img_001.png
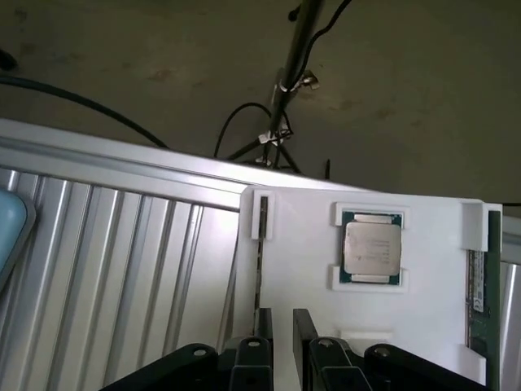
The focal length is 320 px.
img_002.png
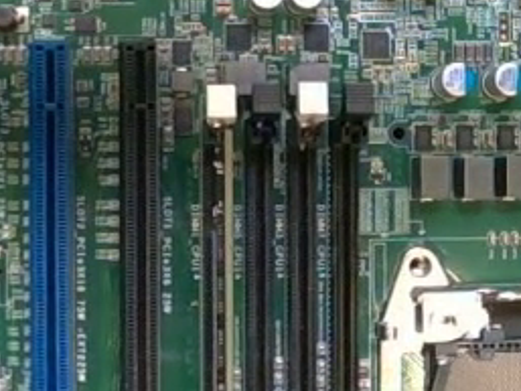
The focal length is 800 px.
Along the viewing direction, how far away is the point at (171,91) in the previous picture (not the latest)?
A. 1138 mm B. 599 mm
A
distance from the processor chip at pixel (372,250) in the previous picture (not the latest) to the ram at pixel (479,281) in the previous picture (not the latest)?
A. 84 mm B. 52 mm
A
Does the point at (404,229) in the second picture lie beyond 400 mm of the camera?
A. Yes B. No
B
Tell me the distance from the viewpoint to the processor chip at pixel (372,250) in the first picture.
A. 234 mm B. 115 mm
A
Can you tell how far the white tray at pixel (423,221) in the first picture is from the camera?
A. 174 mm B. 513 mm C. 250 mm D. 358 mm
C
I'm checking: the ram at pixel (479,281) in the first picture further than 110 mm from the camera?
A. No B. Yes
B
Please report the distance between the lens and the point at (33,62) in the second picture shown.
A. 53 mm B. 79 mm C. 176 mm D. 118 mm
C
